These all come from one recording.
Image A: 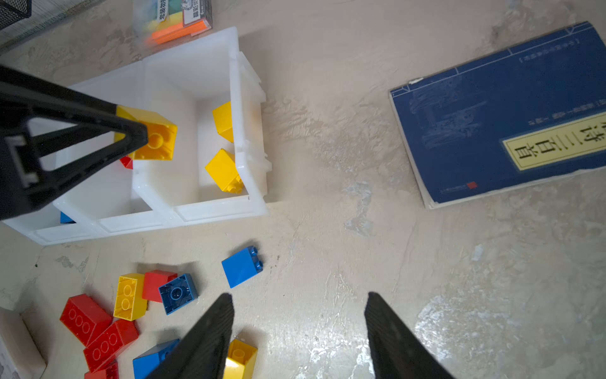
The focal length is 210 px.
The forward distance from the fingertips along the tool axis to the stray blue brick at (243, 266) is 0.122m.
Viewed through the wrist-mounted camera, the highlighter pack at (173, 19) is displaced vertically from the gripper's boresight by 0.156m up.
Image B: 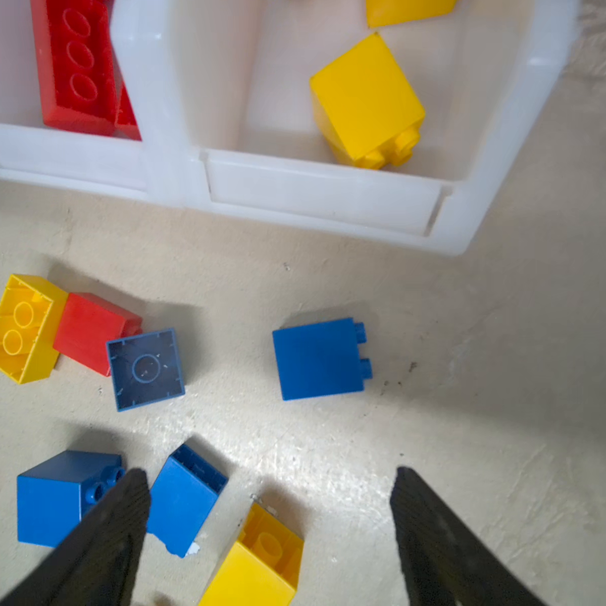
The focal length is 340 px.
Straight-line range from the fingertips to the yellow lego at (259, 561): 0.077m.
